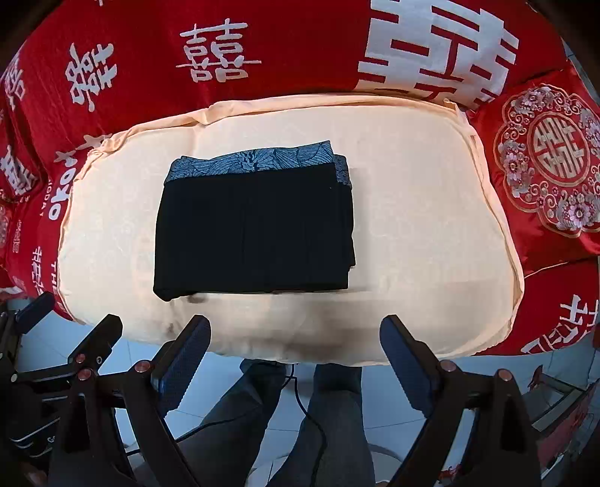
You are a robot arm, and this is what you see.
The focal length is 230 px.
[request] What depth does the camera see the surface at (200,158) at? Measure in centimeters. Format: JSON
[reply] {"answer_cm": 40}
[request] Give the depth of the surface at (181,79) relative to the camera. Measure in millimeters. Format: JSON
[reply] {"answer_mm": 333}
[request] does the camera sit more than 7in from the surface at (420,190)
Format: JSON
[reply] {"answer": true}
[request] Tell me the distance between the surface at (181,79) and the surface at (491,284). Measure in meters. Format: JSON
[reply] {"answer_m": 0.70}
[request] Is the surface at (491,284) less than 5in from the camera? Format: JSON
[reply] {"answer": false}
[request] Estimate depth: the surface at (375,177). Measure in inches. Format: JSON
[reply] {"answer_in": 14}
